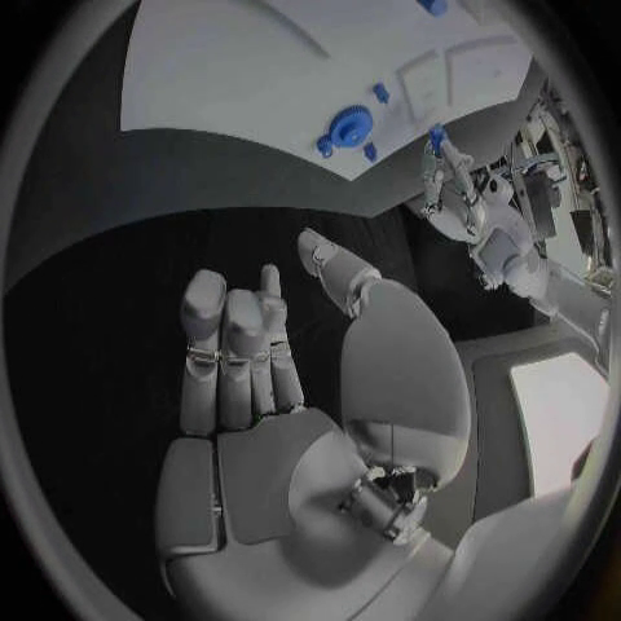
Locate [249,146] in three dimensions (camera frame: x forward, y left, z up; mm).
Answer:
(172, 69, 161)

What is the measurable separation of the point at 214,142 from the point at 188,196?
87 millimetres

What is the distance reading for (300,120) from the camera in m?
0.16

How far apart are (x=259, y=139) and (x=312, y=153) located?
9.1 centimetres

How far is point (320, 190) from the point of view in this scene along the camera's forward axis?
35.9 centimetres

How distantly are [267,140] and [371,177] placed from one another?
0.30m

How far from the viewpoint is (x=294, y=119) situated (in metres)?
0.15

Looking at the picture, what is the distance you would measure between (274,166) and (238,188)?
6.4 cm

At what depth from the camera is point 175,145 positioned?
0.12 metres

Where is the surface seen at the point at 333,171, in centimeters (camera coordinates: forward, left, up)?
(28.8, -5.2, 21.0)

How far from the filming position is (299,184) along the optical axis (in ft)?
1.00

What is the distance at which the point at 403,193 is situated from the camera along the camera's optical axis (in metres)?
0.53

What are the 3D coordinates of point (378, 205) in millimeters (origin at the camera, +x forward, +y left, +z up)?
(604, -286, 332)

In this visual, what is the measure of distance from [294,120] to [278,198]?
6.98 inches

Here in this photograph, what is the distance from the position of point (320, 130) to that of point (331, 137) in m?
0.02

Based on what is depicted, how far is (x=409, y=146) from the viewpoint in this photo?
0.842ft

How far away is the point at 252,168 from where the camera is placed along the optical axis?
213 millimetres

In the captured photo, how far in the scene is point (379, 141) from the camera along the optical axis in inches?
8.90
